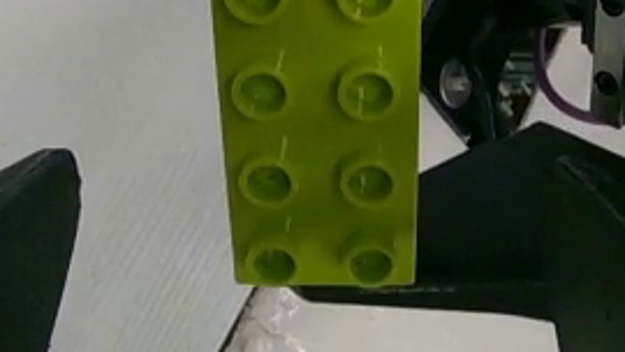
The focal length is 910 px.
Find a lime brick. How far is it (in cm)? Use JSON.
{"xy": [315, 10], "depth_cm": 13.5}
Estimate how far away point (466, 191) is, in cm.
18.4
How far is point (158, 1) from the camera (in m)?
0.391
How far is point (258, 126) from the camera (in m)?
0.143
